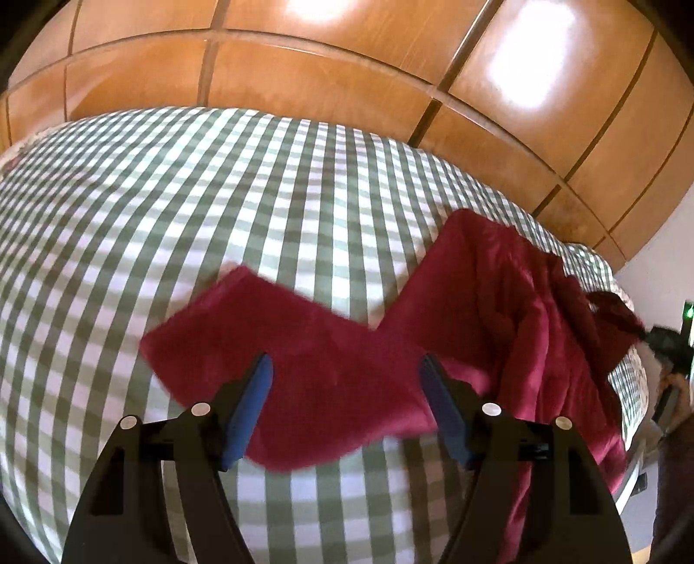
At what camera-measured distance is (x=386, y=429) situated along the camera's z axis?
0.129m

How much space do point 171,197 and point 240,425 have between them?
21.2 cm

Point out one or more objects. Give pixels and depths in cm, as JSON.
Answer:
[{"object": "glossy wooden wardrobe", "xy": [347, 65], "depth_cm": 30.0}, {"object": "green-and-white checked bed cover", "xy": [195, 208], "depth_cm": 19.5}, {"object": "dark red fleece garment", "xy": [347, 373], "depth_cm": 14.7}]

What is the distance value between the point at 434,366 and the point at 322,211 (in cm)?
18.8

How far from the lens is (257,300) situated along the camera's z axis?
0.163m

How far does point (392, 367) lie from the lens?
6.10 inches

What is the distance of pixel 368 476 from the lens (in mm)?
127

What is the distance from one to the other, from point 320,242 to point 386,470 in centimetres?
17.7

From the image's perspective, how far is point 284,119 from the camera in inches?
12.72

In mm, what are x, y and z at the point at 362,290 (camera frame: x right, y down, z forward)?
(12, 0, 207)

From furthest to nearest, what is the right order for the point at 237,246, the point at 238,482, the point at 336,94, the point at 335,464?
the point at 336,94 > the point at 237,246 > the point at 335,464 > the point at 238,482

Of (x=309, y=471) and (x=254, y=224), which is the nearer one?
(x=309, y=471)

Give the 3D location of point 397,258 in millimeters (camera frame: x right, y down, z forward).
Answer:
(46, -29, 243)

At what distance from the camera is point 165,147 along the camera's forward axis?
0.222 meters

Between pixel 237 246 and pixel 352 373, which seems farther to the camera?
pixel 237 246

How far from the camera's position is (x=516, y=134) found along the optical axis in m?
0.373

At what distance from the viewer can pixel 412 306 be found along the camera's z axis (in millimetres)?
209

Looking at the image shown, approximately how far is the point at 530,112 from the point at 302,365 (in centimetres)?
55.4
